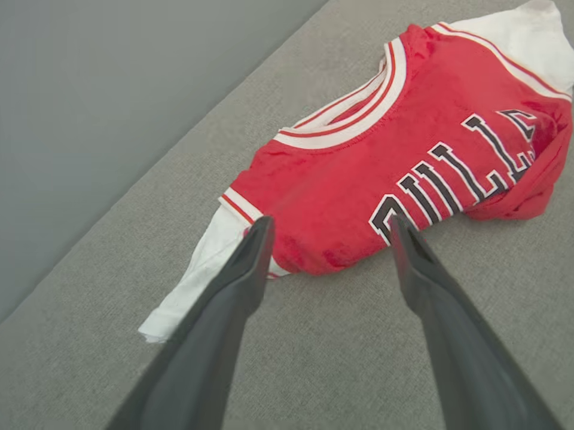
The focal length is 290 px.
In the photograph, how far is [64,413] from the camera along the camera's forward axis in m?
0.242

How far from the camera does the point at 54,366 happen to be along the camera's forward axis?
25.9 cm

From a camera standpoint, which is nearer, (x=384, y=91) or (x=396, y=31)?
(x=384, y=91)

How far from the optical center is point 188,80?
0.503m

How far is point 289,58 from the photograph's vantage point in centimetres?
34.1

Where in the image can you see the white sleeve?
(201, 280)

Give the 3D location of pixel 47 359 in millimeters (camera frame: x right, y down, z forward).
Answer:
(-203, 123, 264)

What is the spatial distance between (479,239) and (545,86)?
162 millimetres

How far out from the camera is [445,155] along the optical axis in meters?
0.191

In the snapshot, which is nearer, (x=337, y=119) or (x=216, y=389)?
(x=216, y=389)

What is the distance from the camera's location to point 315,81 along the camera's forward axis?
312mm

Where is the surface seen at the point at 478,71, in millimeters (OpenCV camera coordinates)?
(162, -123, 224)

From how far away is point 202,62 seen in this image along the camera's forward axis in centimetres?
49.8

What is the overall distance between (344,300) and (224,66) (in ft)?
1.578

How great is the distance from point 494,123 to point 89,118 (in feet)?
1.645

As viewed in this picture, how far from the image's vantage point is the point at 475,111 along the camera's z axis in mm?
196

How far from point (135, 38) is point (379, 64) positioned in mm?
335

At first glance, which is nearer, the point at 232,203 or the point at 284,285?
the point at 284,285
